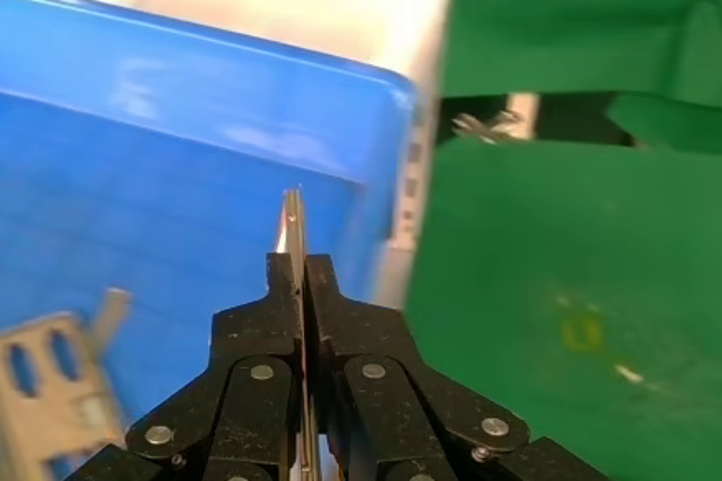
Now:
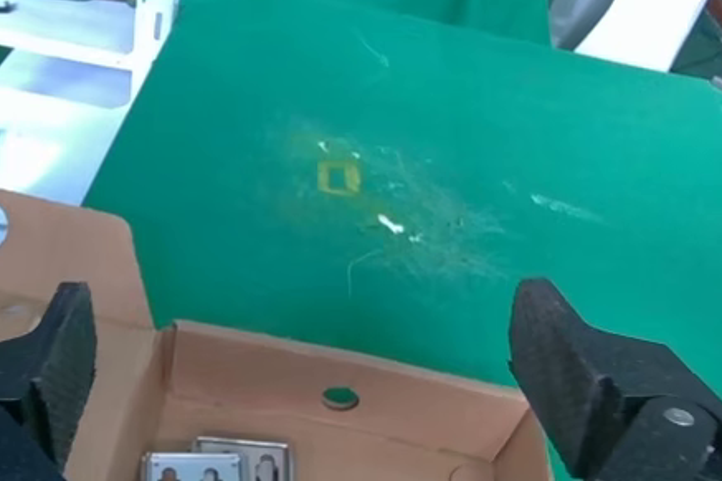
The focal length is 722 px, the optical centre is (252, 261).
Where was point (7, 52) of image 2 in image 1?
hidden
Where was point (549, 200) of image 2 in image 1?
out of view
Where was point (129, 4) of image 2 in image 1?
hidden
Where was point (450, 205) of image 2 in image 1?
[680, 351]
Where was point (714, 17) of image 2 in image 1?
out of view
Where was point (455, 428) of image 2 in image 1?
out of view
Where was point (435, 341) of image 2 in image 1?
out of view
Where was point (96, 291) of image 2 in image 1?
out of view
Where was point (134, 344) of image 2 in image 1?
out of view
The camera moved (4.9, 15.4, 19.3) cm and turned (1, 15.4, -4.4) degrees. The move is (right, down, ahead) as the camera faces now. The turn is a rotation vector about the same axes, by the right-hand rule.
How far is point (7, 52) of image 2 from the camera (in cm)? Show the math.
In image 1: hidden, so can't triangulate
Estimated depth ≈ 170.9 cm
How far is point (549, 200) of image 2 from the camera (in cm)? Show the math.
In image 1: out of view, so can't triangulate
Estimated depth ≈ 53.6 cm
